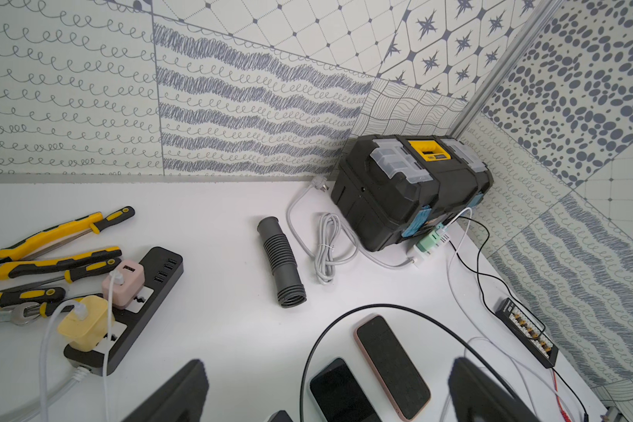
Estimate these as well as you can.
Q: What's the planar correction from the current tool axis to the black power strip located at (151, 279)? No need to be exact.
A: To center the black power strip located at (151, 279) on the tool axis, the gripper moves 25 centimetres left and 14 centimetres down.
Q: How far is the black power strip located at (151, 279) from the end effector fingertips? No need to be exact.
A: Measured at the fingertips, my distance to the black power strip located at (151, 279) is 37 centimetres.
